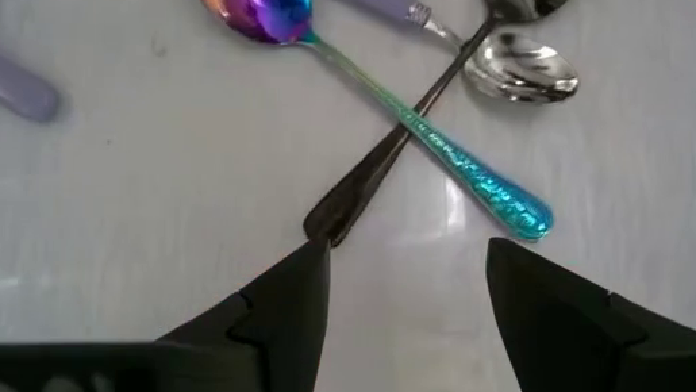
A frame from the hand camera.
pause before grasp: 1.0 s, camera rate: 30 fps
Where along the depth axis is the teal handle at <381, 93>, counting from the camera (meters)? 0.19 m
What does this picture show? Several spoons with different finishes lie on a pale surface, some crossing each other, with a black gripper at the bottom of the view.
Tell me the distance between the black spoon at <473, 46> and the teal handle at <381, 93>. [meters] 0.05 m
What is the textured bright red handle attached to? No red handle; the textured one is teal.
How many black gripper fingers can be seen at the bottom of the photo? There are two gripper fingers.
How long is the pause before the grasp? The pause before the grasp is 1.0 s.
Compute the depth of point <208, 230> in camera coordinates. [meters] 0.19 m
